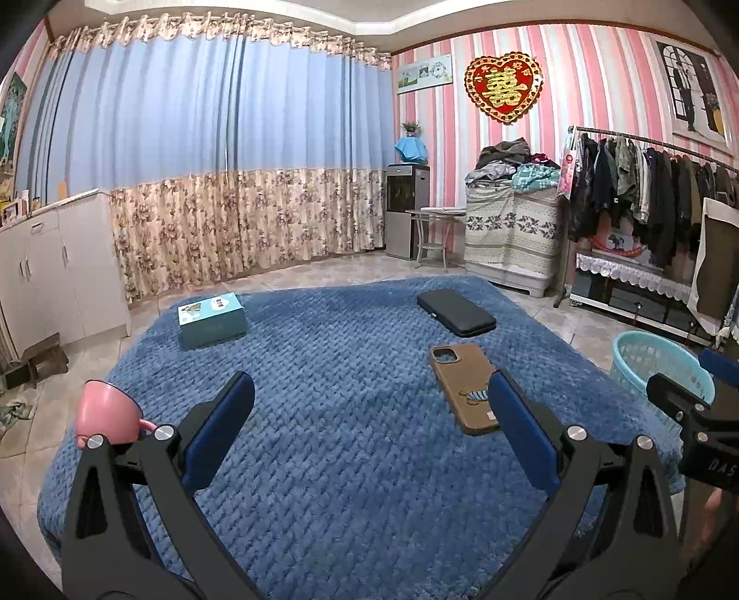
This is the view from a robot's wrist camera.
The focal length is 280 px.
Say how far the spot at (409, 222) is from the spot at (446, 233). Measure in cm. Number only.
40.5

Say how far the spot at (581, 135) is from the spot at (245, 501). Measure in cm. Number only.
242.9

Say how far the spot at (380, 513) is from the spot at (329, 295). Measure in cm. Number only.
43.0

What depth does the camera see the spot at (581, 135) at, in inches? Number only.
54.8

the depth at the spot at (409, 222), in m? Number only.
2.920

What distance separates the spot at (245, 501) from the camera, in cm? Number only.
17.1

